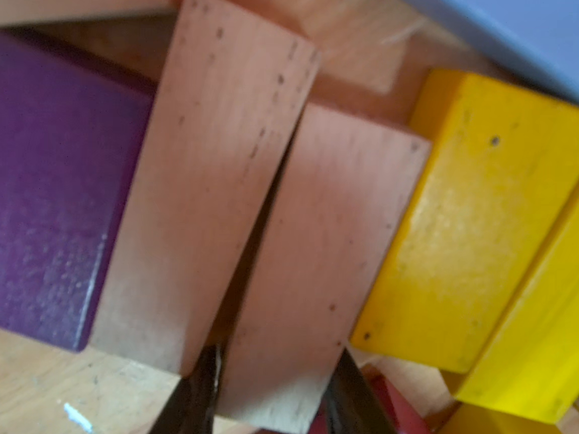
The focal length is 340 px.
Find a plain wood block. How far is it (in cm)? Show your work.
Location: (321, 252)
Opposite edges: (268, 429), (370, 121)
Apparent size = sqrt((370 - 268)**2 + (429 - 121)**2) = 324 px
Physical size ~ 7.2 cm
Distance = focal length * physical size / apparent size = 340 * 7.2 / 324 = 7.6 cm
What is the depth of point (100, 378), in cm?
10.0
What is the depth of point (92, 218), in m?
0.065
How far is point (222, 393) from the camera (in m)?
0.079
